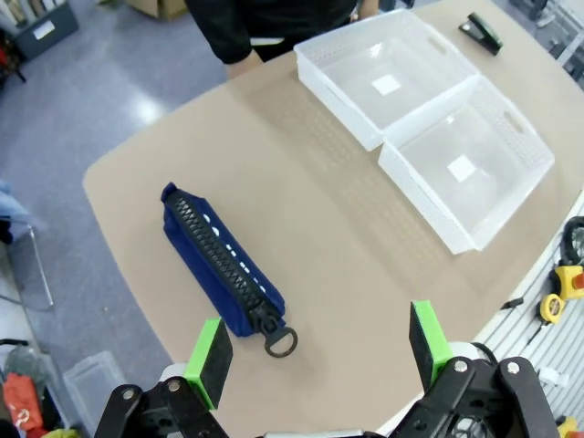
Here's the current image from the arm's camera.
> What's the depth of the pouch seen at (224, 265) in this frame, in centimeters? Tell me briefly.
Looking through the camera, the pouch seen at (224, 265) is about 36.2 centimeters away.
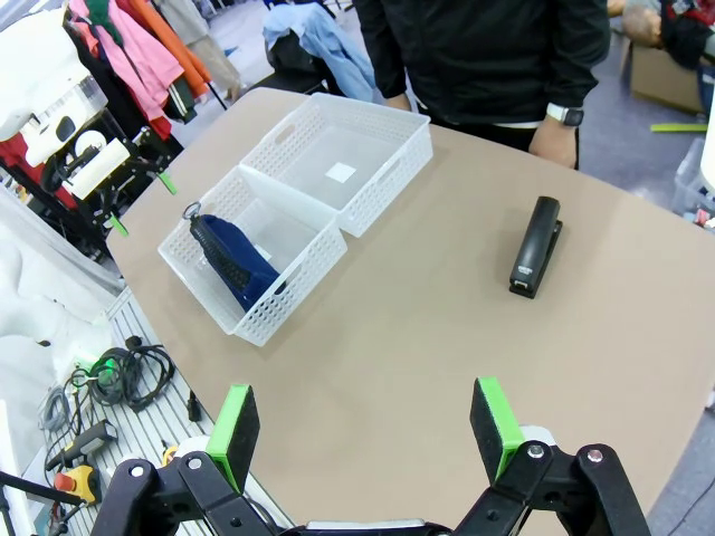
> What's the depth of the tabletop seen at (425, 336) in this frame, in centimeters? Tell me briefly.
Looking through the camera, the tabletop seen at (425, 336) is about 48.0 centimeters away.
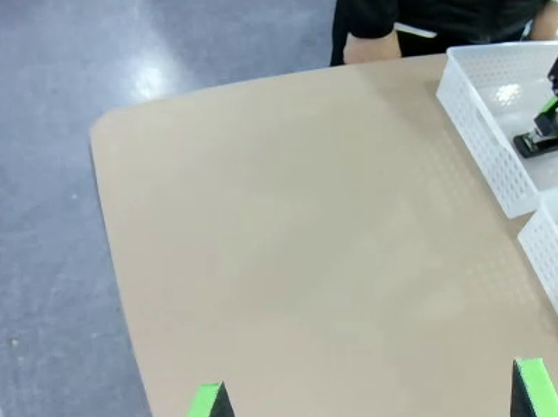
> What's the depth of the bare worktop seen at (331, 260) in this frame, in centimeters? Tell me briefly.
Looking through the camera, the bare worktop seen at (331, 260) is about 50.0 centimeters away.
